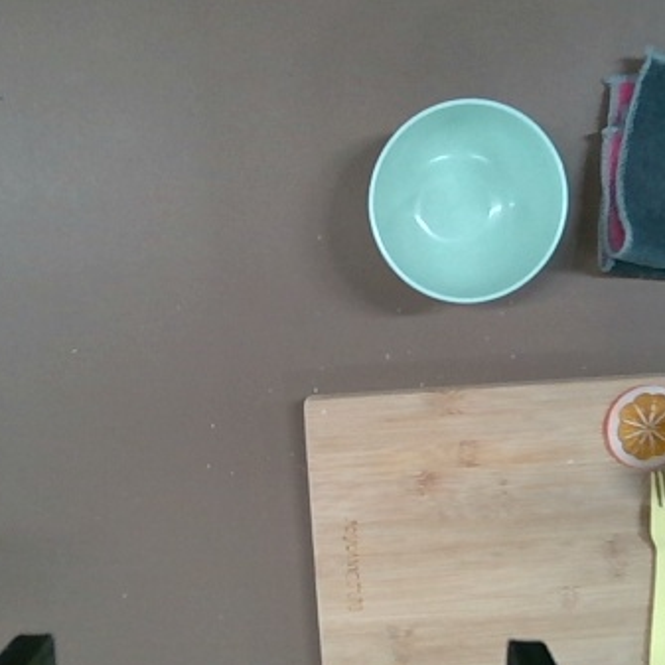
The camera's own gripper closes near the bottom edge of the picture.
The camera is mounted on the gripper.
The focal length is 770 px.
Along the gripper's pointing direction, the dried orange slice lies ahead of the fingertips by 35.2 centimeters.
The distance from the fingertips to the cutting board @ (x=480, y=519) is 38.6 centimeters.
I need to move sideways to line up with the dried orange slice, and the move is 22.2 centimeters to the right.
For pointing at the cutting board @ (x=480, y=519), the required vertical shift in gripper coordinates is down.
